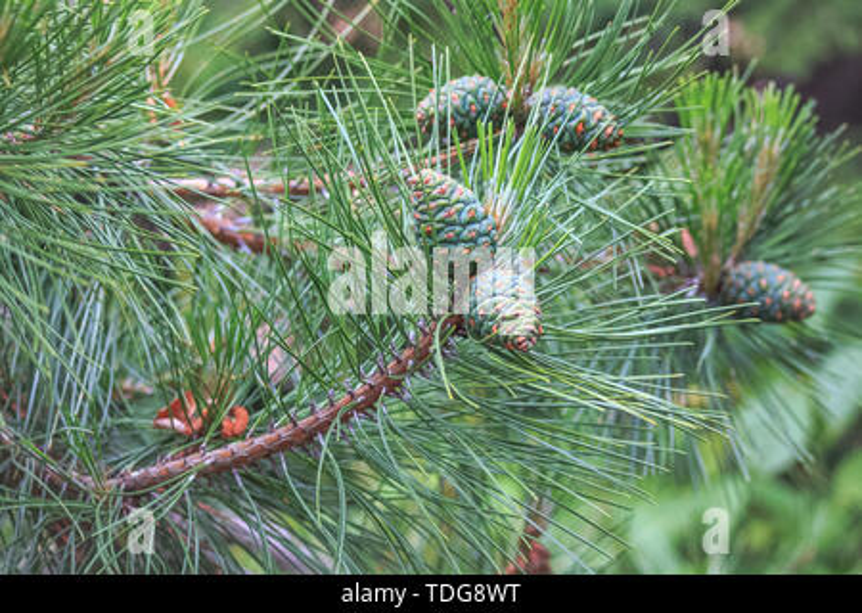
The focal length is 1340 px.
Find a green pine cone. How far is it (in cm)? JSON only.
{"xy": [575, 119], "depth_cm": 77.9}
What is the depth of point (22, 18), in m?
0.619
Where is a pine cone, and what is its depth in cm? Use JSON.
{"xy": [767, 292], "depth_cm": 92.0}
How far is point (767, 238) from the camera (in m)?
0.994
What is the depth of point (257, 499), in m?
0.820
